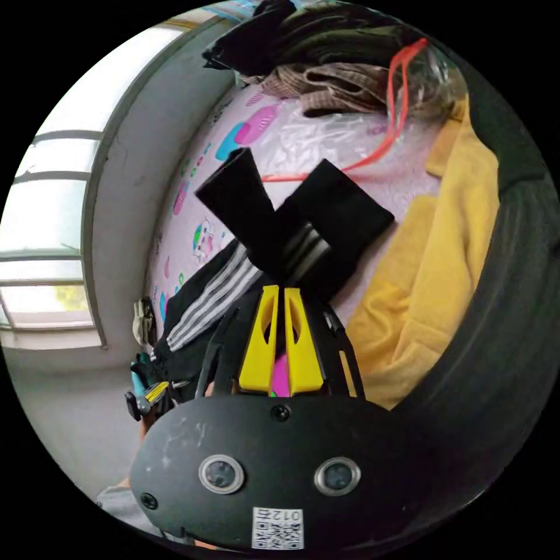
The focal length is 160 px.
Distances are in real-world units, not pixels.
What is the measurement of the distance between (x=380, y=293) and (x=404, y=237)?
2.32 inches

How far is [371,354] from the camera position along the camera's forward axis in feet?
0.408

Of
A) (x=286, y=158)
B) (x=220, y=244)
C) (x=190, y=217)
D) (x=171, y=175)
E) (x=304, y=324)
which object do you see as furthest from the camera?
(x=171, y=175)

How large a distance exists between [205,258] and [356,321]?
1.141 ft

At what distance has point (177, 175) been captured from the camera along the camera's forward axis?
0.607 m

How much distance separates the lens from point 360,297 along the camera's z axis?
0.542 ft

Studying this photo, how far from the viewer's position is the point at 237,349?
0.069 m

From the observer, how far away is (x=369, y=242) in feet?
0.506

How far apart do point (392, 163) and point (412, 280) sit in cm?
14.4

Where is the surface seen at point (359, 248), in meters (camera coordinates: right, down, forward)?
(0.082, -0.038, 0.157)

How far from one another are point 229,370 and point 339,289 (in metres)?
0.151

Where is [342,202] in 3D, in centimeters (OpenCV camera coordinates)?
(6.7, -8.9, 15.6)

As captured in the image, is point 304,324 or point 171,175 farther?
point 171,175

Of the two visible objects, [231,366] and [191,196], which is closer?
[231,366]

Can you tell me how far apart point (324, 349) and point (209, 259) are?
345 millimetres

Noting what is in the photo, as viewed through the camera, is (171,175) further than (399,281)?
Yes

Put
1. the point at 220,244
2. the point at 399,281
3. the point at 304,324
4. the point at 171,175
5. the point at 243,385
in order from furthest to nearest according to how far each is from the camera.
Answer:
1. the point at 171,175
2. the point at 220,244
3. the point at 399,281
4. the point at 304,324
5. the point at 243,385

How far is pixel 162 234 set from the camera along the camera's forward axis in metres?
0.666

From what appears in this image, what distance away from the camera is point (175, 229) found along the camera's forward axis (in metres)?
0.527

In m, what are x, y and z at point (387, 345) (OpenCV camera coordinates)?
(0.090, 0.051, 0.115)

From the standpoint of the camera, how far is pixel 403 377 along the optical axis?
0.298ft

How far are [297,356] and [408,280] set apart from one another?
11.6 centimetres

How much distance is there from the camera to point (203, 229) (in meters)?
0.374
